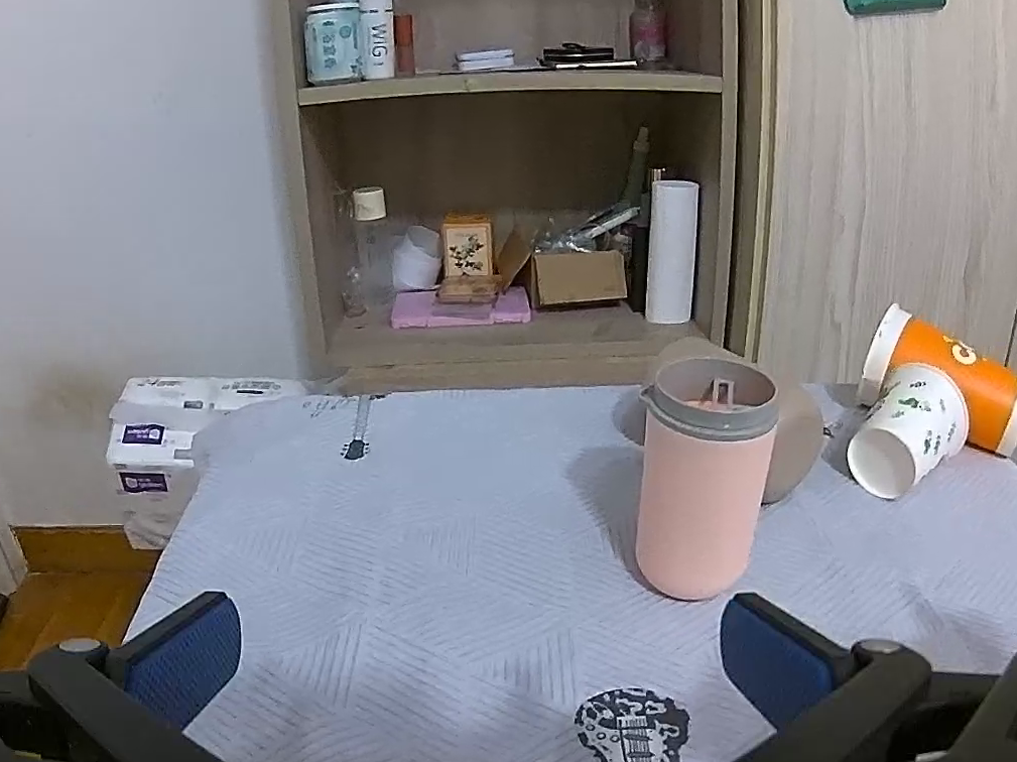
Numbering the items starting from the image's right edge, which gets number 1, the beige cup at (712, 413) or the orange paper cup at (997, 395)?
The orange paper cup
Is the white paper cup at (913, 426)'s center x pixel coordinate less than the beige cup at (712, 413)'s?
No
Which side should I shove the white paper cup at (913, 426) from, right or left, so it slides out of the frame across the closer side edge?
Left
